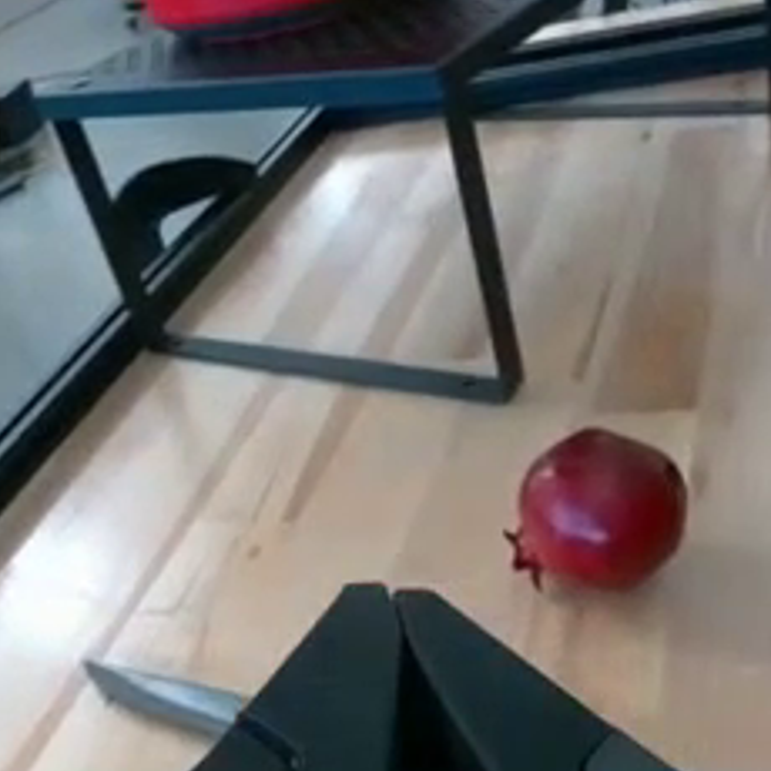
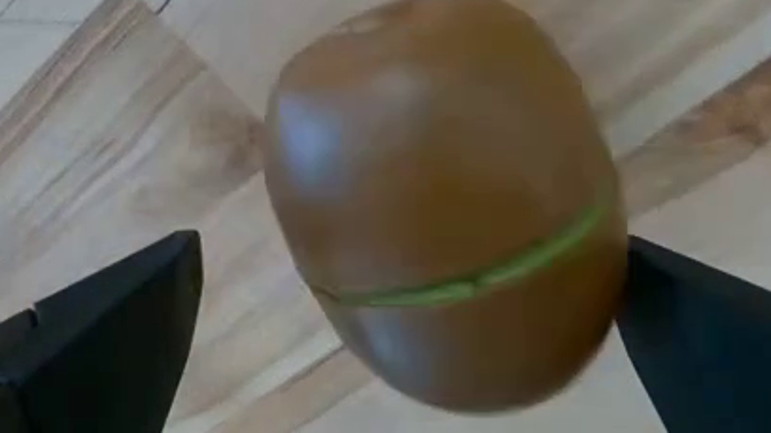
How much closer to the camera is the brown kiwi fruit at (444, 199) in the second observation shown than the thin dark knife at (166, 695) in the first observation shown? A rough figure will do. 255 mm.
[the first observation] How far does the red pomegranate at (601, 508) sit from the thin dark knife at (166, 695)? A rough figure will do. 144 mm.
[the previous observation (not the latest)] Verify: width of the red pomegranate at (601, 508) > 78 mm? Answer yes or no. No.
